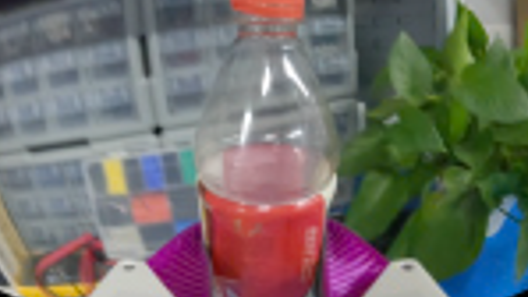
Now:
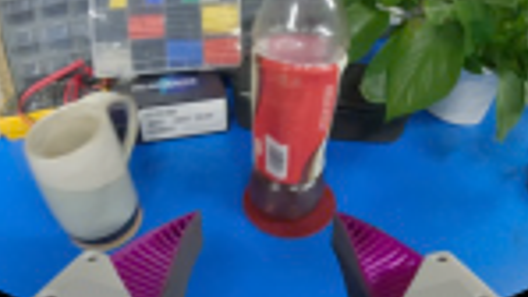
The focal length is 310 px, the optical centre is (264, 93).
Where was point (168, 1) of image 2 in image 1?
[169, 185]
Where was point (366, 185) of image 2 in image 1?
out of view
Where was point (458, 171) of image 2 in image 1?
[480, 294]
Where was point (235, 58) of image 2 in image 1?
hidden
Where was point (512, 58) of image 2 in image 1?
out of view
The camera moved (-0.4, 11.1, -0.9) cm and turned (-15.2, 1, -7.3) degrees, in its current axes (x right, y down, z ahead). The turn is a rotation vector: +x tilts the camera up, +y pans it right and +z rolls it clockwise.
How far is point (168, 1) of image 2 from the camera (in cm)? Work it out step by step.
In image 1: (169, 185)
Lens distortion: too large to triangulate
Estimated depth ≈ 35.3 cm
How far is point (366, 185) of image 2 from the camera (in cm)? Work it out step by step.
In image 1: out of view, so can't triangulate
Estimated depth ≈ 29.9 cm
